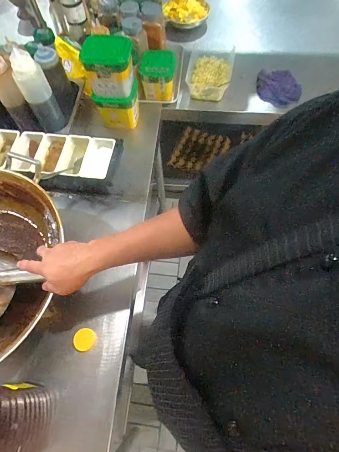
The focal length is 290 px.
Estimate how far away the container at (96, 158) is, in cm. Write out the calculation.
Edges: (102, 138), (90, 178)
True size: about 12.4 cm
Size in the image = sqrt((102 - 90)^2 + (178 - 138)^2) = 42 px
Distance from the camera = focal length * true size / size in the image = 290 * 12.4 / 42 = 85.6 cm
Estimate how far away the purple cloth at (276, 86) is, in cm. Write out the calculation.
Edges: (255, 88), (302, 88)
True size: about 17.3 cm
Size in the image = 302 - 255 = 47 px
Distance from the camera = focal length * true size / size in the image = 290 * 17.3 / 47 = 106.7 cm
